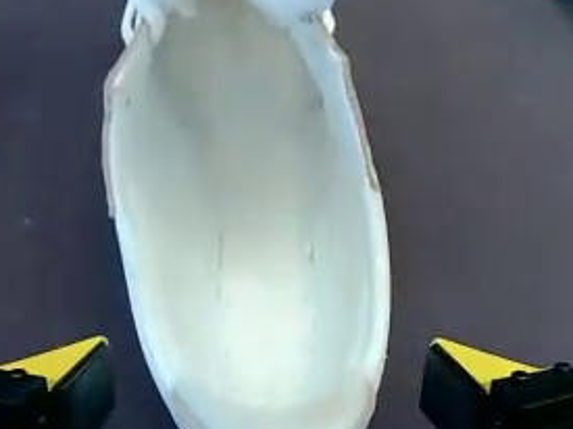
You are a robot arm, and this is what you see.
farther item, point 90,278 vs point 299,5 = point 90,278
est. distance point 28,46 to point 299,5 (mm) = 213
depth of point 505,250 (mm) = 231
range point 505,250 to point 19,315 (mm) = 273
lens-to-point 521,330 distance (mm) = 220
